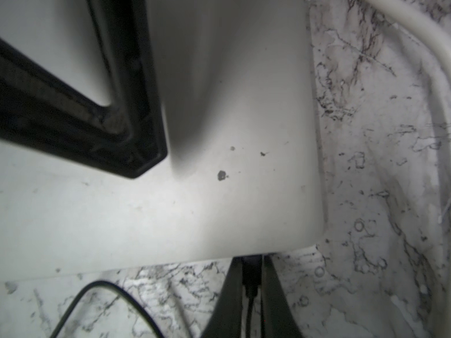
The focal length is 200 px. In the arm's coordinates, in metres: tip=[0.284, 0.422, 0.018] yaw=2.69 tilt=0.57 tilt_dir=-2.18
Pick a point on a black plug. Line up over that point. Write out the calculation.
Black plug: pixel (251, 274)
Where the gripper would land: (254, 271)
Gap right in the image ≈ -0.002 m
Gap up in the image ≈ 0.000 m
Image right, in the arm's axes = (cos(yaw), sin(yaw)) = (cos(2.69), sin(2.69)) = (-0.900, 0.436)
Image up, in the arm's axes = (-sin(yaw), cos(yaw)) = (-0.436, -0.900)
Move = gap right * image right + gap up * image up = -0.002 * (-0.900, 0.436) + 0.000 * (-0.436, -0.900) = (0.002, -0.001) m
New position = tip + move = (0.284, 0.422) + (0.002, -0.001) = (0.286, 0.421) m
Length of the move = sqrt(0.002^2 + (-0.001)^2) = 0.002 m
Lined up already (within 0.02 m)? 0.002 < 0.02, so yes
